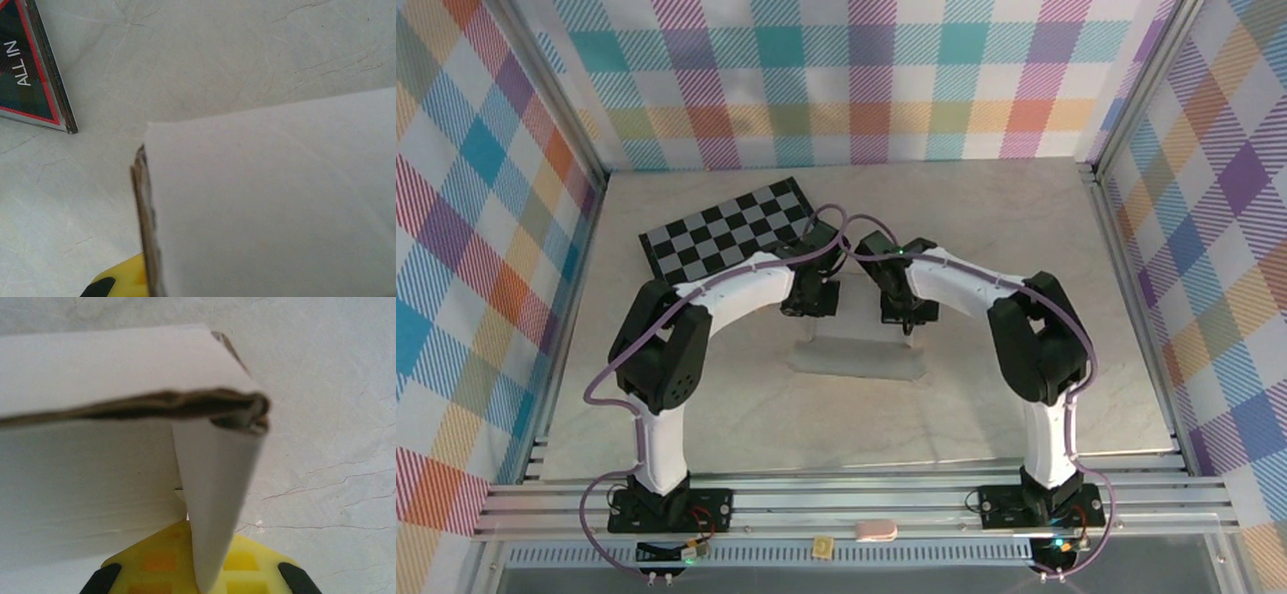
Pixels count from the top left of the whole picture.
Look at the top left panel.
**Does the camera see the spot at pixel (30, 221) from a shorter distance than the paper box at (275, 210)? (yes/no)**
No

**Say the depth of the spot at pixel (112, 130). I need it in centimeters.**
12.3 cm

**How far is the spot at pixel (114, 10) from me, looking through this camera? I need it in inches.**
4.6 in

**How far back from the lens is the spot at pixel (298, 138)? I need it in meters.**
0.116 m

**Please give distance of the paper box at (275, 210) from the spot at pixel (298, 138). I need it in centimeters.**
3.6 cm

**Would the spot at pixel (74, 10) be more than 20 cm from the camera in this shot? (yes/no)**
No

